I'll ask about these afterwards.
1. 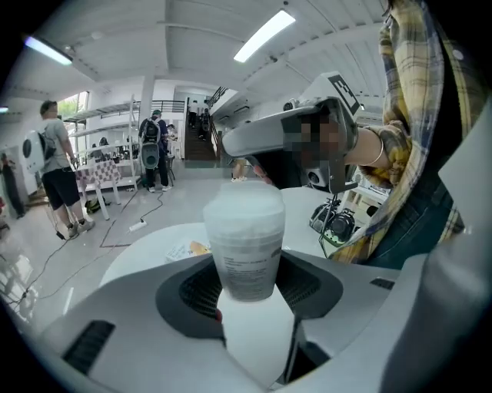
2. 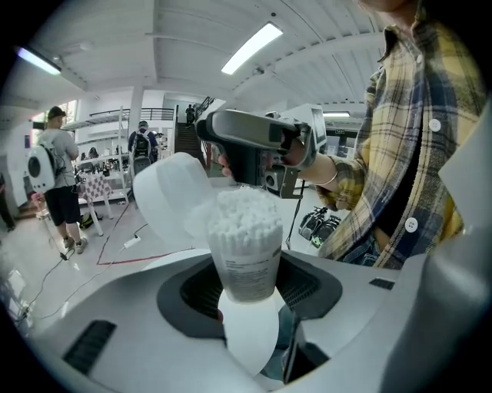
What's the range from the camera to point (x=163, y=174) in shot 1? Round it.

199 centimetres.

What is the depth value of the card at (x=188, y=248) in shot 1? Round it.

28 centimetres.

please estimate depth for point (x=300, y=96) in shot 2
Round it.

234 centimetres.

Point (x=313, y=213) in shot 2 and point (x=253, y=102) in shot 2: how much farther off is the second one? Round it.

159 centimetres.

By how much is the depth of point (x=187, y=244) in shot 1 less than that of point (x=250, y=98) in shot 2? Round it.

252 centimetres.

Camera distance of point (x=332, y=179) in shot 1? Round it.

12 centimetres.

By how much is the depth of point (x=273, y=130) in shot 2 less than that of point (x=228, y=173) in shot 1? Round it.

342 centimetres.

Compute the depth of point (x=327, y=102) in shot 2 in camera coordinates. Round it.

226 centimetres.

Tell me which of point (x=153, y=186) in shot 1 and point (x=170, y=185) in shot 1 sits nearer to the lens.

Point (x=153, y=186) in shot 1.

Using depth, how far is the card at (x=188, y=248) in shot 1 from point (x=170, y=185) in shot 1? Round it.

259 centimetres.

